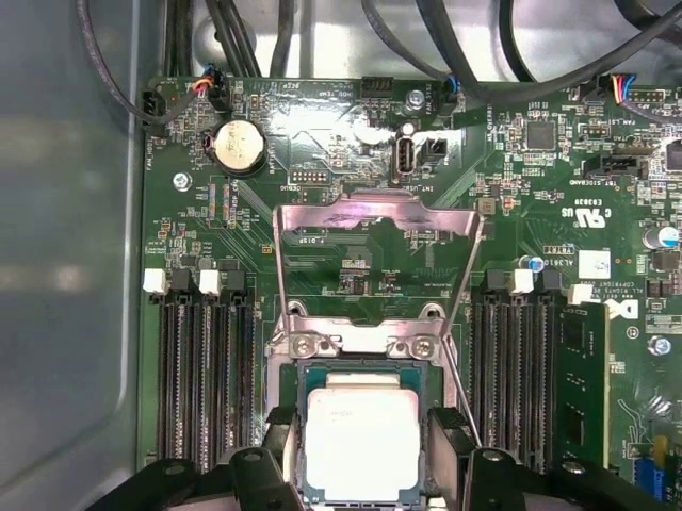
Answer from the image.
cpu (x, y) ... [362, 443]
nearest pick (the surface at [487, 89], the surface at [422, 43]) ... the surface at [487, 89]
